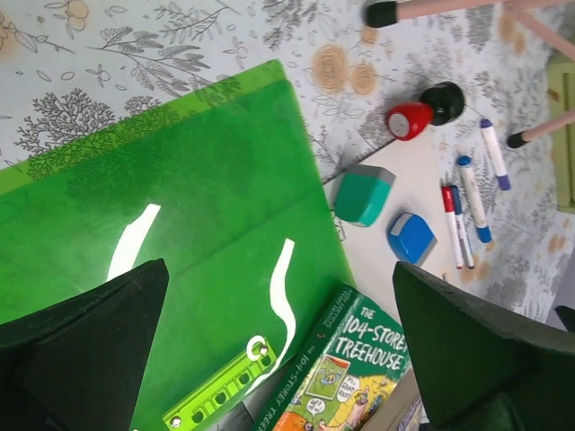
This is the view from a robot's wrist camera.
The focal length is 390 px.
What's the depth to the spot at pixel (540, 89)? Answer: About 21.8 in.
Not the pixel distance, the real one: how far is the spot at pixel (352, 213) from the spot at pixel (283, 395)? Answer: About 6.7 in.
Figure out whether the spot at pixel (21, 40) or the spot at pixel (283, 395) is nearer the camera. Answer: The spot at pixel (21, 40).
